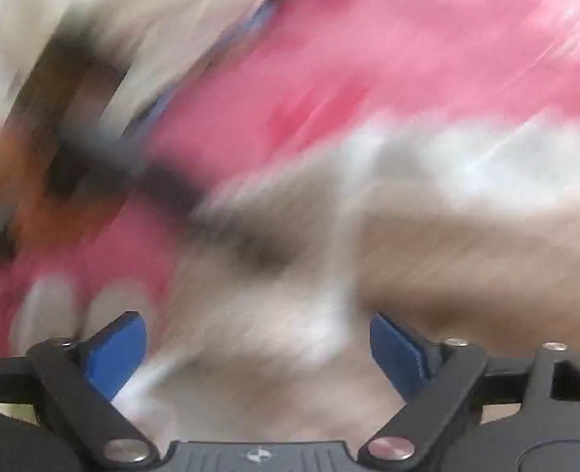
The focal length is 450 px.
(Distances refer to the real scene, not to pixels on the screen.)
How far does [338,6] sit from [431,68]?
15.3 centimetres

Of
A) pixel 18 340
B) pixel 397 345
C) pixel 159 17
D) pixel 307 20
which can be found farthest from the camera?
pixel 307 20

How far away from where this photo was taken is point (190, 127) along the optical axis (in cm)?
42.4

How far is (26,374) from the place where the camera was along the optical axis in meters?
0.08

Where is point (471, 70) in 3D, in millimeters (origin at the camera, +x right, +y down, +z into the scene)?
(178, -156, 390)

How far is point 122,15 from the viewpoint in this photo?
0.37 meters

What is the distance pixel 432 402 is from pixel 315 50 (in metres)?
0.43

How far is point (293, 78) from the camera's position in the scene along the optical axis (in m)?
0.43

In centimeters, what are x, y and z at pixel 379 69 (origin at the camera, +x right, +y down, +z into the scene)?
(8.9, -16.0, 41.2)

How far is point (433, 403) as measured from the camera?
7.2 cm

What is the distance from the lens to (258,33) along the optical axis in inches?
18.76

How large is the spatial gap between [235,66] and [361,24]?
14.7cm

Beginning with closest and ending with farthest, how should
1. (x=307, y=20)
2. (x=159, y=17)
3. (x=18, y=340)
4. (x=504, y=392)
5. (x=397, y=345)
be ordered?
(x=504, y=392) < (x=397, y=345) < (x=18, y=340) < (x=159, y=17) < (x=307, y=20)

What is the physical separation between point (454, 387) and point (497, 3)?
512mm

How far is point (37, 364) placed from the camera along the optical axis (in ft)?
0.26

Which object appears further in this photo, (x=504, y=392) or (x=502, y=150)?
(x=502, y=150)

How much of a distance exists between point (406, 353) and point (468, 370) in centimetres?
2.8

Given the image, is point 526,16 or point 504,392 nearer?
point 504,392

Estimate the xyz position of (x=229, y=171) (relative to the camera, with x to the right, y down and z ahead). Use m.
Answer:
(-0.052, -0.055, 0.382)

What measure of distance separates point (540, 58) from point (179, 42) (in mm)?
374

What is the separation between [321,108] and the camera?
0.40 meters

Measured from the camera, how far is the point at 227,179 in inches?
14.87

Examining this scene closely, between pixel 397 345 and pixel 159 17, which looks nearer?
pixel 397 345
